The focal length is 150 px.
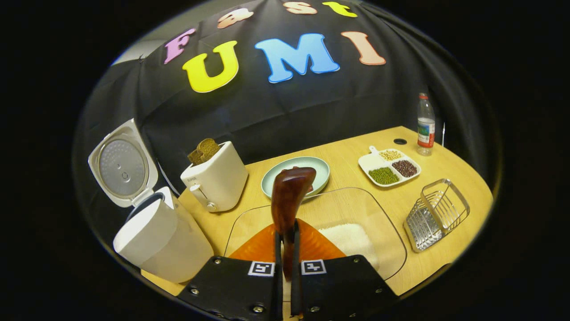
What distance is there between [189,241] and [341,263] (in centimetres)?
26.4

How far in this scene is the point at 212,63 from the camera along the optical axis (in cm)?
49.1

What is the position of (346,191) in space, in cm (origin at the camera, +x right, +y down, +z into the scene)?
(15.5, 8.2, 34.1)

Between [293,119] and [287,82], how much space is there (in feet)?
0.69

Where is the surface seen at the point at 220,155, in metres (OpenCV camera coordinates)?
(-0.196, -0.024, 0.395)

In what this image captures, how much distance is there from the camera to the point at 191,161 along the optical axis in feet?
1.20

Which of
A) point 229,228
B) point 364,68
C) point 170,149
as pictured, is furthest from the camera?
point 170,149

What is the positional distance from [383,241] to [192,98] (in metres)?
0.96

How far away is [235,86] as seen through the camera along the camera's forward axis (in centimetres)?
57.1

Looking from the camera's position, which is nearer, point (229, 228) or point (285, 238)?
point (285, 238)

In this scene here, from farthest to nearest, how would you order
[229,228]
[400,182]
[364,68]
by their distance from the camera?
[364,68] > [229,228] > [400,182]

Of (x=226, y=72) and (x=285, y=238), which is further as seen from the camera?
(x=226, y=72)

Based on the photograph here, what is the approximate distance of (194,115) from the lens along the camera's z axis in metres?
0.62

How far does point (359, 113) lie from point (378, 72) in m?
0.30

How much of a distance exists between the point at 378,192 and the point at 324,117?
0.48m

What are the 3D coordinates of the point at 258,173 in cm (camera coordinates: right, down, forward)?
(-11.4, 4.7, 57.3)

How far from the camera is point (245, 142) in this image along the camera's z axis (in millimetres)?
715

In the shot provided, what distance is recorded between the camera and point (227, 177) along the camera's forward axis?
1.326 ft

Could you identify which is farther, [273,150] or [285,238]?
[273,150]

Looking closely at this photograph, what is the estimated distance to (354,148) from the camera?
0.52 m

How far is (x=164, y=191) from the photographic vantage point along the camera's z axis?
282 millimetres

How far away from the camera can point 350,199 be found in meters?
0.31

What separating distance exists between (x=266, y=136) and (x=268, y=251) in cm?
65.8
